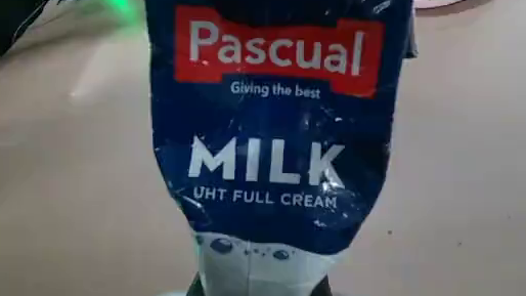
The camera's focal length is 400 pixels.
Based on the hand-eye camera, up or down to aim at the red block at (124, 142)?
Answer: Not in the image.
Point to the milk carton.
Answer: (278, 101)
